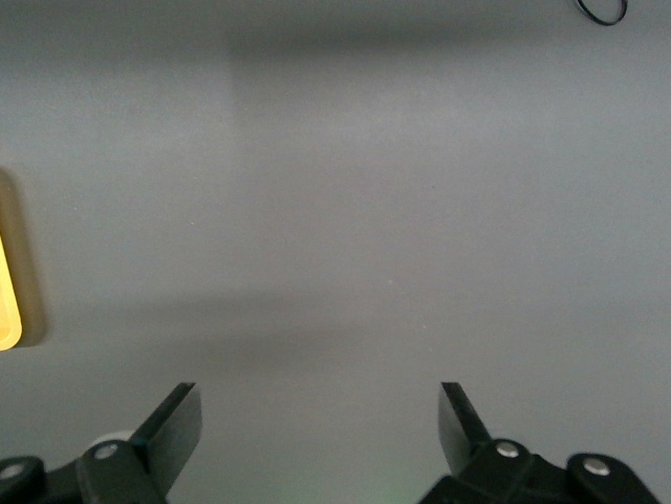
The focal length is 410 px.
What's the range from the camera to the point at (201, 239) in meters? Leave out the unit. 0.578
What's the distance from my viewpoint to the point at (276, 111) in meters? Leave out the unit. 0.548
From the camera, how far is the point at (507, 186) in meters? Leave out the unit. 0.570
